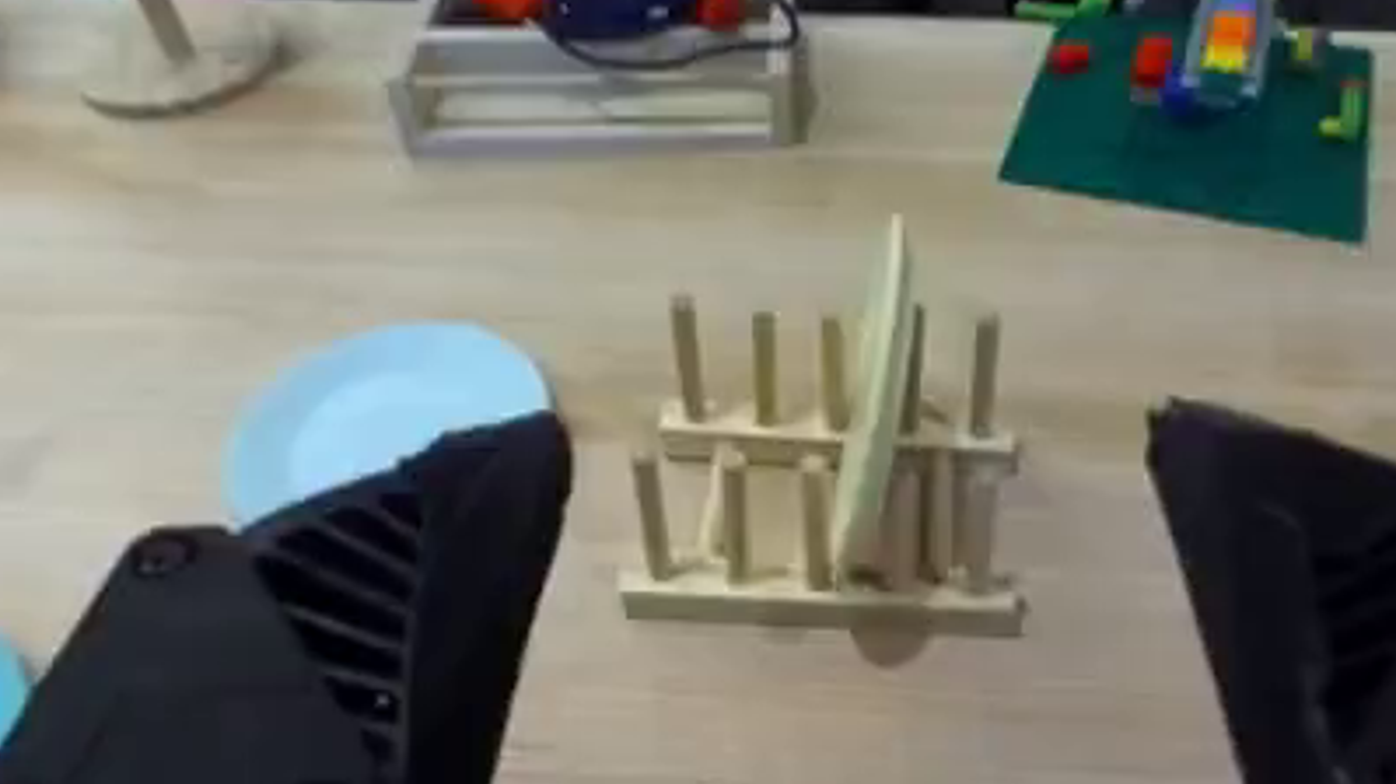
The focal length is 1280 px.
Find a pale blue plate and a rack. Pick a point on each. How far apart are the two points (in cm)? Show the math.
Pale blue plate: at (383, 407), depth ≈ 47.8 cm
Rack: at (820, 477), depth ≈ 45.2 cm
Difference in the image plane ≈ 16.6 cm
Depth difference = 47.8 − 45.2 = 2.6 cm
Total distance = √(difference in the image plane² + depth difference²) = √(16.6² + 2.6²) = 16.8 cm
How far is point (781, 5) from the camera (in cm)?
61.3
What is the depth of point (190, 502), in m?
0.45
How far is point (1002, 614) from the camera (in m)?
0.40
